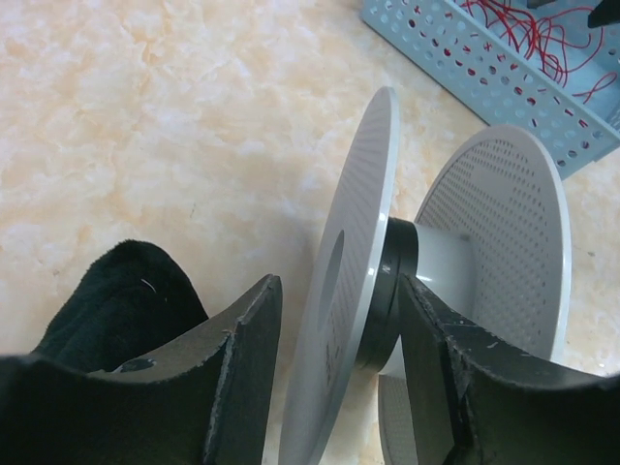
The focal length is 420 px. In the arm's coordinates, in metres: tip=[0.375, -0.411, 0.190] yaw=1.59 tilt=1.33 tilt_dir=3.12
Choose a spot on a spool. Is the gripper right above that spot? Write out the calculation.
Spool: pixel (482, 246)
Spot straight below the gripper: (340, 286)
Offset right in the image ≈ 0.070 m
Offset up in the image ≈ 0.030 m
Image right, in the arm's axes = (cos(yaw), sin(yaw)) = (cos(1.59), sin(1.59)) = (-0.019, 1.000)
Image up, in the arm's axes = (-sin(yaw), cos(yaw)) = (-1.000, -0.019)
Move = offset right · image right + offset up · image up = 0.070 · (-0.019, 1.000) + 0.030 · (-1.000, -0.019) = (-0.031, 0.069) m
New position = tip + move = (0.375, -0.411) + (-0.031, 0.069) = (0.344, -0.342) m
Distance to move = √((-0.031)² + 0.069²) = 0.076 m
Lined up (within 0.02 m)? 0.076 ≥ 0.02, so no
